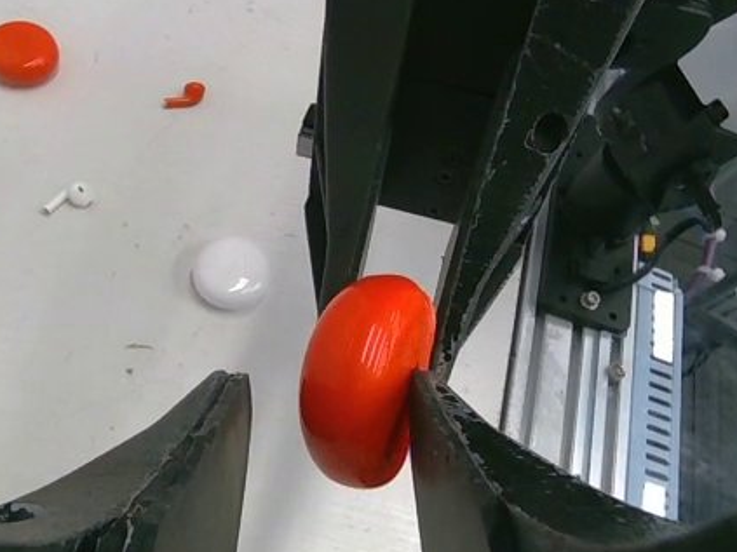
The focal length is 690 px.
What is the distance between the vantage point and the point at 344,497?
1.309 ft

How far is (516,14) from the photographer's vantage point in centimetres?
16.8

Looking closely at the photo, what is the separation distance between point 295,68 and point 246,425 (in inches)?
17.30

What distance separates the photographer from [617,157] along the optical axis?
45.9 centimetres

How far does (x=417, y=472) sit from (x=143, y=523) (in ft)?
0.235

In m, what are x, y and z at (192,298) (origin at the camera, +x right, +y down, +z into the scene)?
(-0.112, 0.015, 0.430)

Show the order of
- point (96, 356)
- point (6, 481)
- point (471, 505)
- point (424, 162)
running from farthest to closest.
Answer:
point (96, 356) → point (6, 481) → point (424, 162) → point (471, 505)

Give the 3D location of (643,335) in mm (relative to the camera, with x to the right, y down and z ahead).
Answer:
(204, 44, 517)

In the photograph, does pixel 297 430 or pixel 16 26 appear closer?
pixel 297 430

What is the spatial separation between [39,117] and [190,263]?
151mm

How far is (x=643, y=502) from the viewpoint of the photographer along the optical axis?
454 millimetres

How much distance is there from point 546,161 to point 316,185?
7.5cm

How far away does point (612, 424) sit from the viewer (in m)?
0.475

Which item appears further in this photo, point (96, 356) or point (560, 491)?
point (96, 356)

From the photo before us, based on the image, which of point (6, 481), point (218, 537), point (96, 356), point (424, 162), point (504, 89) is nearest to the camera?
point (218, 537)

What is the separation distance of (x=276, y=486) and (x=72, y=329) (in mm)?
154

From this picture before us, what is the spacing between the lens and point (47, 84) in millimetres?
473

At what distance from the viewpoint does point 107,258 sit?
426 millimetres

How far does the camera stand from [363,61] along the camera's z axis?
15.9cm

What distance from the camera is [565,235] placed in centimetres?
52.7

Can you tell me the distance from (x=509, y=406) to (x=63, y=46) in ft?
1.341

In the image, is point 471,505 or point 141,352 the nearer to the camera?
point 471,505

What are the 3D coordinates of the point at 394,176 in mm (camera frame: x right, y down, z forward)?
(8, -30, 212)
